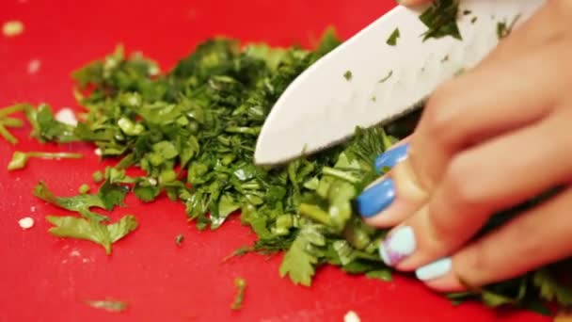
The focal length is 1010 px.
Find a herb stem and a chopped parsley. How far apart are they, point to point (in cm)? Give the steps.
Herb stem: pixel (54, 155), depth ≈ 36.2 cm
Chopped parsley: pixel (25, 156), depth ≈ 36.0 cm
Gap across the image ≈ 1.0 cm
Depth gap = 36.2 - 36.0 = 0.2 cm
Total distance = sqrt(gap across the image^2 + depth gap^2) = sqrt(1.0^2 + 0.2^2) = 1.0 cm
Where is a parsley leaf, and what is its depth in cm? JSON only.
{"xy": [92, 229], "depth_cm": 33.6}
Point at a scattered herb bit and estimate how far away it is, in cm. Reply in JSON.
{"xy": [86, 200], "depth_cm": 34.5}
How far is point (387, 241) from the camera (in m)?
0.314
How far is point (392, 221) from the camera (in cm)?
31.3
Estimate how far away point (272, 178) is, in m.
0.338
